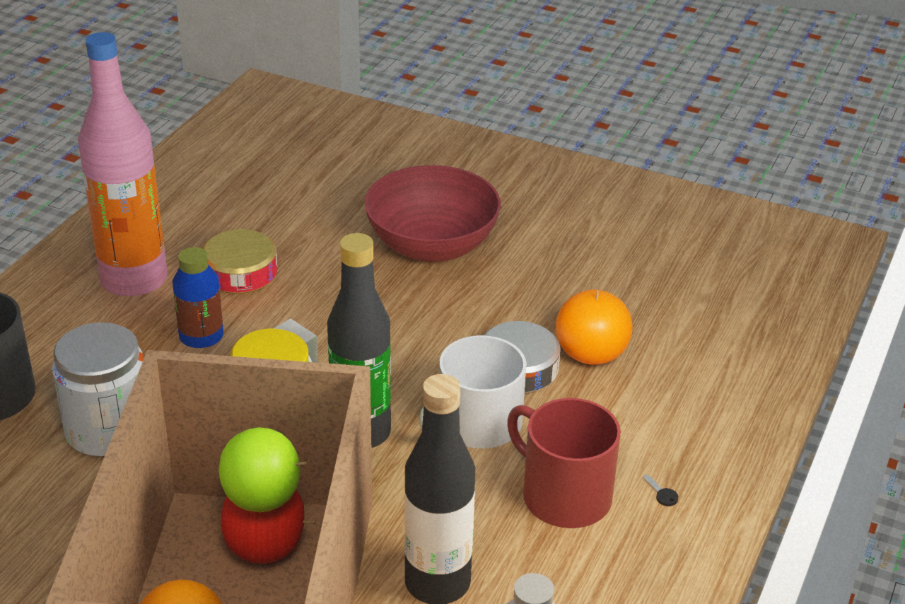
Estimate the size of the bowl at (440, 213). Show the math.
Actual span ≈ 15.4 cm
Endpoints: (367, 213), (498, 213)
Apparent span = 498 − 367 = 131 px
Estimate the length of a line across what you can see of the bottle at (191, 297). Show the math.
Actual span ≈ 4.6 cm
Endpoints: (175, 299), (219, 295)
Apparent span = √((219 − 175)² + (299 − 295)²) = 44 px
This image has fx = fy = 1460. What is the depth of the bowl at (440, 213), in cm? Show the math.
Depth = focal length × actual span ÷ apparent span = 1460 × 15.4 ÷ 131 = 171.6 cm
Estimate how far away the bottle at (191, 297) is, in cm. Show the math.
Depth = focal length × actual span ÷ apparent span = 1460 × 4.6 ÷ 44 = 152.6 cm
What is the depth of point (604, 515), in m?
1.387
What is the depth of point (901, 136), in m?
3.359
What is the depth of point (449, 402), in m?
1.172
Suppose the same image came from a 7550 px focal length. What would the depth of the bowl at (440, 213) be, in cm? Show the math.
Depth = focal length × actual span ÷ apparent span = 7550 × 15.4 ÷ 131 = 887.6 cm
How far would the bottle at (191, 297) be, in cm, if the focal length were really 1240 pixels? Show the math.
Depth = focal length × actual span ÷ apparent span = 1240 × 4.6 ÷ 44 = 129.6 cm
